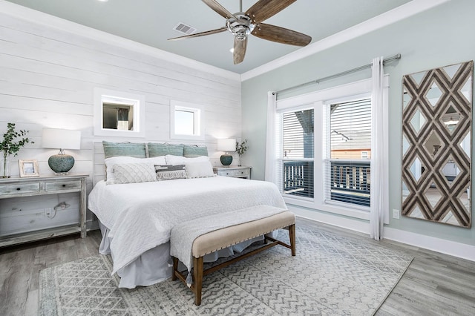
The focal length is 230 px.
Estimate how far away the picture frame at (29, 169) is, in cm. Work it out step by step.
Endpoints: (18, 168), (38, 168)
Real size ~ 24.7 cm
Apparent size = 38 - 18 = 20 px
Distance from the camera = focal length * real size / apparent size = 230 * 24.7 / 20 = 284.1 cm
